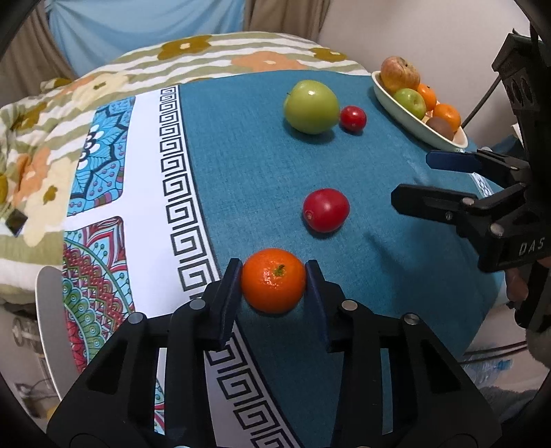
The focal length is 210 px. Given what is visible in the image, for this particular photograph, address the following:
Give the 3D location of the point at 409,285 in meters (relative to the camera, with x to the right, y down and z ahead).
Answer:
(0.108, 0.059, 0.136)

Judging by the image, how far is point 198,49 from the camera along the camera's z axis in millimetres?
700

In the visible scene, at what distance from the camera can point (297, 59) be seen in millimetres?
730

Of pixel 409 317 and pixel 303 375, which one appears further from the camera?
pixel 303 375

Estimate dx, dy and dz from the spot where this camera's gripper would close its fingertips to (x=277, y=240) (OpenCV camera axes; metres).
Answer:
(0.002, -0.015, 0.012)

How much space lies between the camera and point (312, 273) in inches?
3.99

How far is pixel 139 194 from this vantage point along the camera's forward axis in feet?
0.474

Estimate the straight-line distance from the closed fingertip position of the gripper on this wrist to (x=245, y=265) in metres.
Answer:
0.026

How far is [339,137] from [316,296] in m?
0.177

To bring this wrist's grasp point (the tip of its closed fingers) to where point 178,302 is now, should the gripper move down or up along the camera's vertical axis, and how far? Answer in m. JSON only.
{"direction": "down", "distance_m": 0.021}

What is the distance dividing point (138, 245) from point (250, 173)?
4.05 inches

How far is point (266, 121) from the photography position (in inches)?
8.12

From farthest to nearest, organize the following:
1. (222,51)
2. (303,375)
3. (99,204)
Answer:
(222,51) → (99,204) → (303,375)

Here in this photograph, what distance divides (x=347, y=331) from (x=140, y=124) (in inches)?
9.87

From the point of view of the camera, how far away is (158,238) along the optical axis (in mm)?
130

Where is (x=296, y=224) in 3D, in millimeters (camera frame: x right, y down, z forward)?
(16, 9, 151)

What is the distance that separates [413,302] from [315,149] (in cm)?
16.1

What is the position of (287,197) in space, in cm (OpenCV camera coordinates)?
(1.0, -1.1, 16.2)

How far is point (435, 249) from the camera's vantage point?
15.5cm

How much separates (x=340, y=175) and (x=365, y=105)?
0.526 ft

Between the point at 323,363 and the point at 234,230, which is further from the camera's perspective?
the point at 234,230

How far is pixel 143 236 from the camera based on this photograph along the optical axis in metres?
0.129

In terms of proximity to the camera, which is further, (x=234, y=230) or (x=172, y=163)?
(x=172, y=163)

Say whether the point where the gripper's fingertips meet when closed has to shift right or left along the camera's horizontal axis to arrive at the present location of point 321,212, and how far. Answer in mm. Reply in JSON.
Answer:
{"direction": "right", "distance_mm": 30}

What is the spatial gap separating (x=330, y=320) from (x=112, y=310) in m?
0.134

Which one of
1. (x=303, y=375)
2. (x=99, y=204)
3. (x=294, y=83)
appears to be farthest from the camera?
(x=294, y=83)

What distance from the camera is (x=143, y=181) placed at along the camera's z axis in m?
0.151
